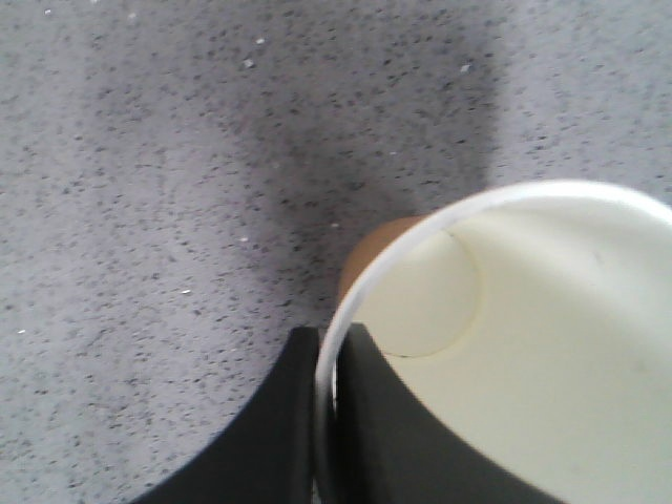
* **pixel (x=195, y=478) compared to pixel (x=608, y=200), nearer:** pixel (x=195, y=478)
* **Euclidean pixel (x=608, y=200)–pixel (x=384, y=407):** 5.6 cm
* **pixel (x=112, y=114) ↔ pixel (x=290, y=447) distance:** 18.8 cm
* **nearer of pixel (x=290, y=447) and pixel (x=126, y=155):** pixel (x=290, y=447)
